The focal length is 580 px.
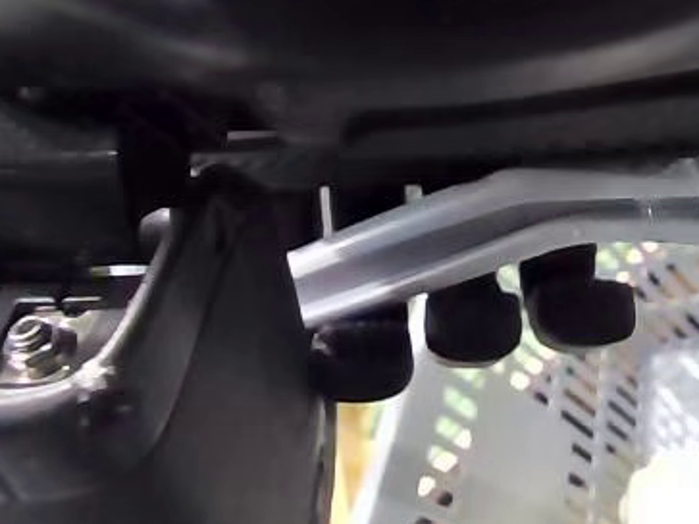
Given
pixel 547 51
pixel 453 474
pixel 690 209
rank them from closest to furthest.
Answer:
pixel 547 51 < pixel 690 209 < pixel 453 474

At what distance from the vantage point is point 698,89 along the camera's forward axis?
6.0cm

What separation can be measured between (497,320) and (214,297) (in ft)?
0.24

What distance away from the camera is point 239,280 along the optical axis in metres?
0.07

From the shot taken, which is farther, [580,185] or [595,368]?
[595,368]

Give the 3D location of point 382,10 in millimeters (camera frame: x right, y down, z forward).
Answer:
(3, -23, 52)

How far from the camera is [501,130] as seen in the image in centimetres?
6.8

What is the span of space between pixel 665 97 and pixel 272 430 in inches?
2.54

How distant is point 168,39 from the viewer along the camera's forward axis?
0.05m

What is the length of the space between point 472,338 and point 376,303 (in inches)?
1.34

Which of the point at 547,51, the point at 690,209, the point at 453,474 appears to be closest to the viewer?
the point at 547,51

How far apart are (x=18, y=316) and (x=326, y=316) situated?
4.9 cm

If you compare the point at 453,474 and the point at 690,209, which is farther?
the point at 453,474

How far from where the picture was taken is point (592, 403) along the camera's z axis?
0.933 ft

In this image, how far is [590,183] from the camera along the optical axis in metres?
0.08

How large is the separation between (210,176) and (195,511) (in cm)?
3.9

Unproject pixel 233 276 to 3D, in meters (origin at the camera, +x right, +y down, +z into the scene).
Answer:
(-0.014, 0.002, 0.072)

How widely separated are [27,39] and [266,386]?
2.00 inches

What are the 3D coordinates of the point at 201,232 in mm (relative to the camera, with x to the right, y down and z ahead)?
(-17, -3, 66)

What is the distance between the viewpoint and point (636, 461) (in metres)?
0.29

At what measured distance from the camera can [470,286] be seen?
0.12 metres

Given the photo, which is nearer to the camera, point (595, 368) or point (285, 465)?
point (285, 465)

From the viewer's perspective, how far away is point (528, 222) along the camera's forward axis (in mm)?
86
